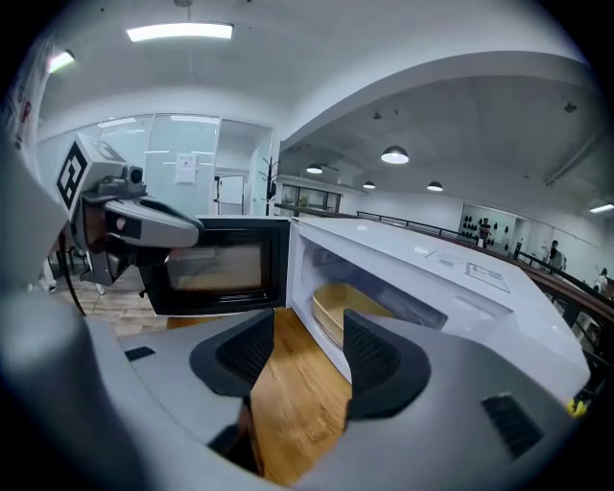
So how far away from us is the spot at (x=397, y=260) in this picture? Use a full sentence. From the lens, the spot at (x=397, y=260) is about 0.13 m away.
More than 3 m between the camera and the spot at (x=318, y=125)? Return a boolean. false
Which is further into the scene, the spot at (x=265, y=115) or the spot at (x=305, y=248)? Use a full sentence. Measured from the camera, the farther of the spot at (x=265, y=115) and the spot at (x=305, y=248) is the spot at (x=265, y=115).
